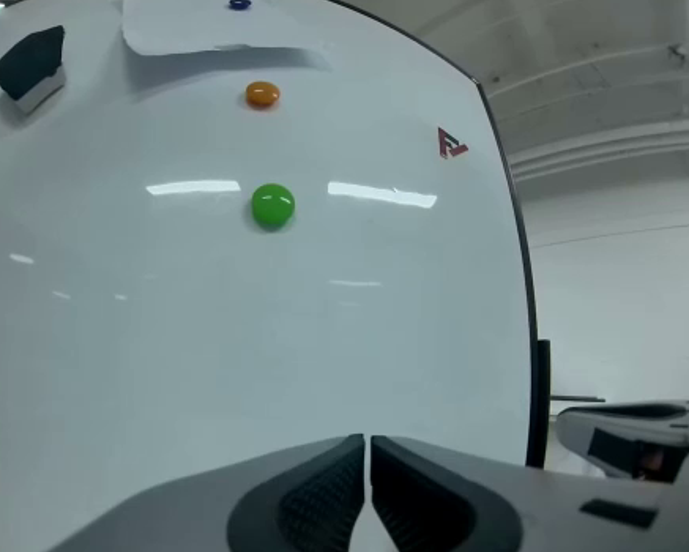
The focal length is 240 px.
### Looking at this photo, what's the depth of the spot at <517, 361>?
24.1 centimeters.

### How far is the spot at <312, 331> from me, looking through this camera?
15.8 centimeters.

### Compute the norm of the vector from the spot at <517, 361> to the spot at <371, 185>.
27.0 centimeters.

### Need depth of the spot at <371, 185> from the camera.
21.4 centimeters.

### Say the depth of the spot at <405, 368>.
17.7 centimeters.

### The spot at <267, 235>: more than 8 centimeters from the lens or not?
Yes.

